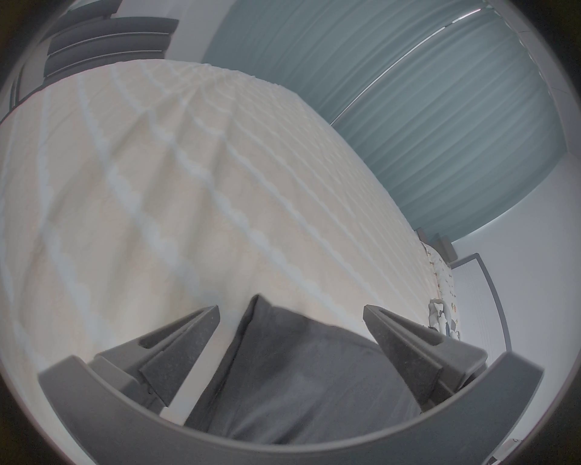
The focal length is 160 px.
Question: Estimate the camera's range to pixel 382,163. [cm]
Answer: 109.8

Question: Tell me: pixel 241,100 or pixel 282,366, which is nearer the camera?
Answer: pixel 282,366

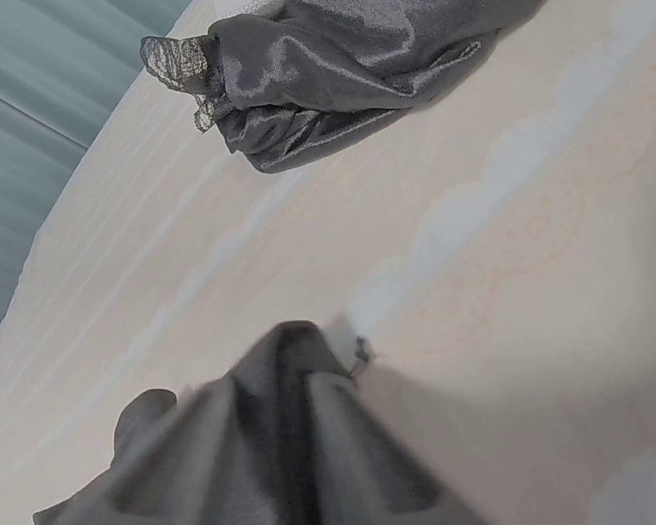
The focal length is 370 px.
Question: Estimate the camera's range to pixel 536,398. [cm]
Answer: 7.5

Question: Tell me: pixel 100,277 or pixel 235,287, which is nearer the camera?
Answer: pixel 235,287

